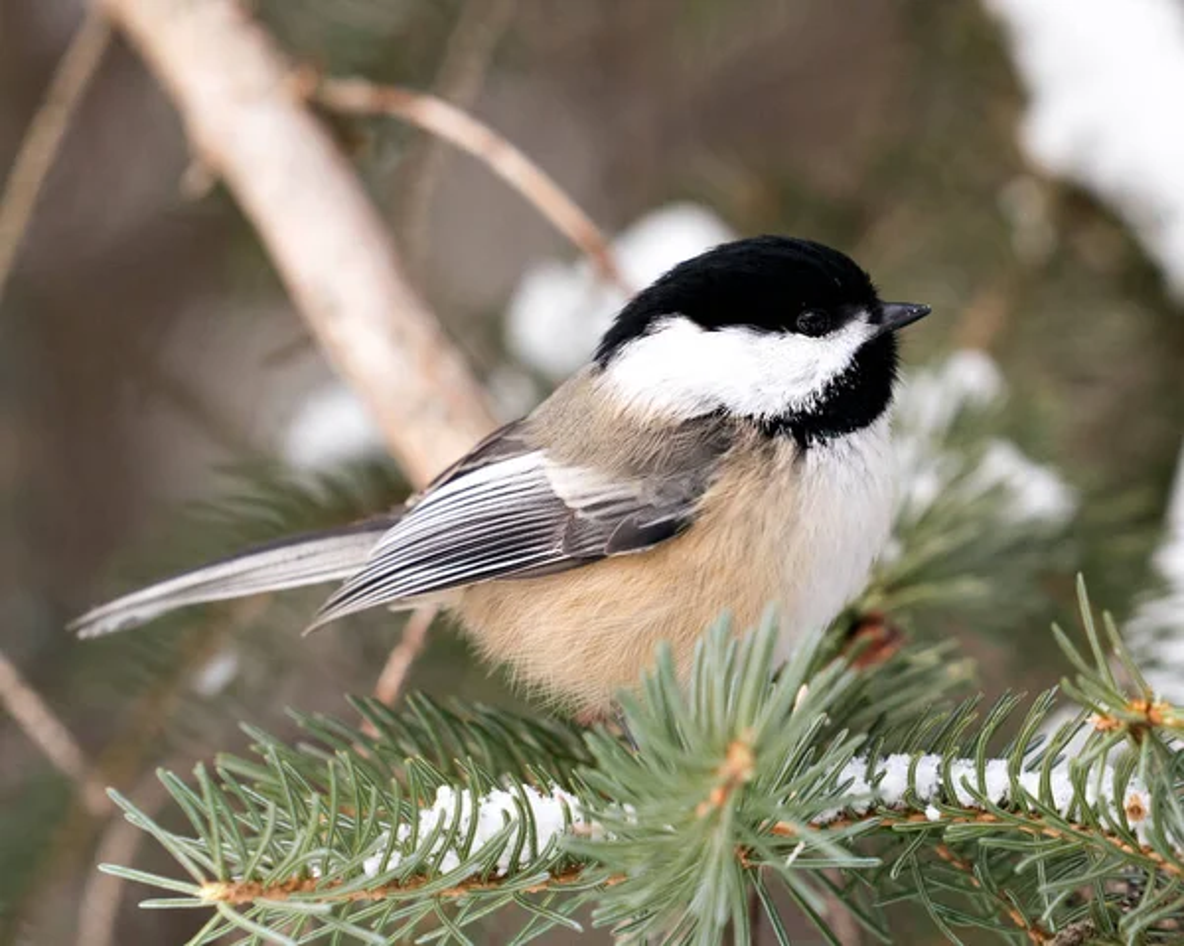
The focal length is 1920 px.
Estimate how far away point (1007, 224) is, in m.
0.286
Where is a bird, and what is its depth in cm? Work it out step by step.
Pixel: (642, 484)
Opposite edges: (79, 632), (926, 313)
Size in pixels = √((926 - 79)² + (632 - 313)²) = 905 px
Real size ≈ 11.0 cm
Depth = focal length · real size / size in pixels = 1920 · 11.0 / 905 = 23.3 cm
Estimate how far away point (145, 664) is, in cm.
25.4
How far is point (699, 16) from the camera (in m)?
0.301
